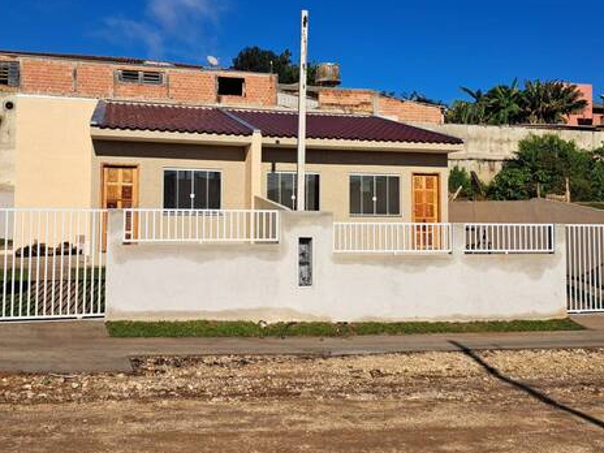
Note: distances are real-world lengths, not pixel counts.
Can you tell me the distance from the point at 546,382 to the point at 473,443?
2898 mm

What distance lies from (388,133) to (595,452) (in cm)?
1197

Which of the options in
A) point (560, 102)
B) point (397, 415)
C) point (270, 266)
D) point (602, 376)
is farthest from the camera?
point (560, 102)

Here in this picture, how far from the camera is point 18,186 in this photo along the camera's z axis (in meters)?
17.0

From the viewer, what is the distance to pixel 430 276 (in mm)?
11177

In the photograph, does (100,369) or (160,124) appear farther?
(160,124)

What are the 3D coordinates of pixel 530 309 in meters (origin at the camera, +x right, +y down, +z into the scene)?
(4.28, 1.54, 11.79)

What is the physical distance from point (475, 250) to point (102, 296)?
23.0ft

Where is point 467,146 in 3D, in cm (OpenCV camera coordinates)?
(791, -385, 2943)

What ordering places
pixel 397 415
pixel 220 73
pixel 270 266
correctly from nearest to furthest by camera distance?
pixel 397 415
pixel 270 266
pixel 220 73

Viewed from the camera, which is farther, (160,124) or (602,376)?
(160,124)

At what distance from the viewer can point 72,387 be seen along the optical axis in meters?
6.73

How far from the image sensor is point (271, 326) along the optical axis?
33.5 ft

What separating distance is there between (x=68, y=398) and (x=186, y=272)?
149 inches

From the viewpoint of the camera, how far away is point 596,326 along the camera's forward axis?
11773 millimetres

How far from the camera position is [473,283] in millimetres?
11430

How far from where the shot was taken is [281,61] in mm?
60932

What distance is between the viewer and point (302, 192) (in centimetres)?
1160

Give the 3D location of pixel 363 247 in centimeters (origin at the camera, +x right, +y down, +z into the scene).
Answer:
(114, 39, 1139)

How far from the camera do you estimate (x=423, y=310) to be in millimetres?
11154

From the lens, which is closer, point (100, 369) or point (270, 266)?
point (100, 369)

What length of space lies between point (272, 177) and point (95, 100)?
7107mm

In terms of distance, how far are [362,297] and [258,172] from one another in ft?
16.8
